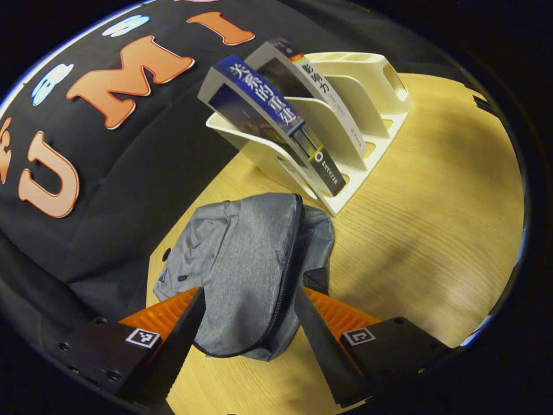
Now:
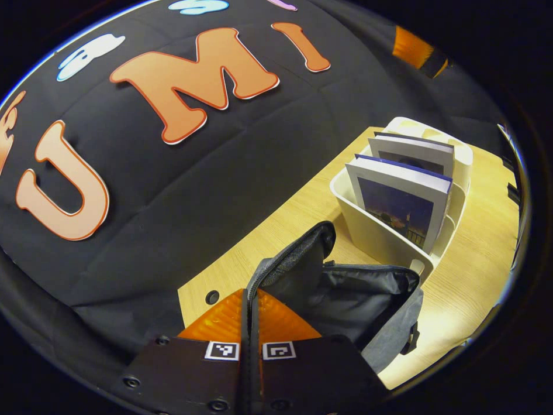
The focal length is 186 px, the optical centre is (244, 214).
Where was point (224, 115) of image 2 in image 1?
[150, 98]
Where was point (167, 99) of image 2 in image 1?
[105, 99]
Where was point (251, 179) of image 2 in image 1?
[185, 143]
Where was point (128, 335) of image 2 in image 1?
[117, 306]
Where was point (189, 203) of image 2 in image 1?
[135, 171]
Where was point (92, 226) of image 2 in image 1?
[71, 201]
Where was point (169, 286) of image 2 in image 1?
[142, 251]
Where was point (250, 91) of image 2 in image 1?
[167, 76]
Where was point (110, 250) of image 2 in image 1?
[87, 220]
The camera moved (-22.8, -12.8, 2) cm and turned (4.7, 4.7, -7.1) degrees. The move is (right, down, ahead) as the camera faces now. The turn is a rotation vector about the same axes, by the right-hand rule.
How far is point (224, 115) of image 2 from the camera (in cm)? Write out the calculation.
Match in image 1: (150, 98)
Lens distortion: too large to triangulate
Estimated depth ≈ 40.2 cm
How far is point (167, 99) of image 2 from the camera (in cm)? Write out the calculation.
Match in image 1: (105, 99)
Lens distortion: too large to triangulate
Estimated depth ≈ 32.5 cm
